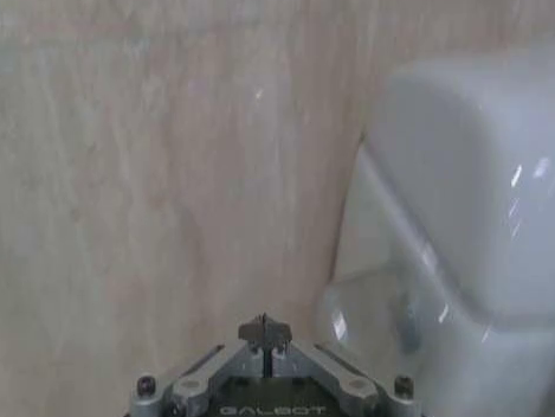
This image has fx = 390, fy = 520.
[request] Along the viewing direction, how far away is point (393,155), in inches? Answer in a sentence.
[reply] Seen from the camera, point (393,155) lies at a depth of 9.9 in.
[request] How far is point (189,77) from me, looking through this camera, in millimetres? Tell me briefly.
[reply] Along the camera's viewing axis, point (189,77) is 290 mm out.
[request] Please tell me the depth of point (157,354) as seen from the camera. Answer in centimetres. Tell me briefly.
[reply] Point (157,354) sits 39.1 cm from the camera.
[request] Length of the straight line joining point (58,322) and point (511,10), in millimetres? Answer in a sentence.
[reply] Point (511,10) lies at a distance from point (58,322) of about 445 mm.
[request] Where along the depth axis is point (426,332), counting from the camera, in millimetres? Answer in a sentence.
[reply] From where the picture was taken, point (426,332) is about 204 mm away.
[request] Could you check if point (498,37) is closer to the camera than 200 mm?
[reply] No
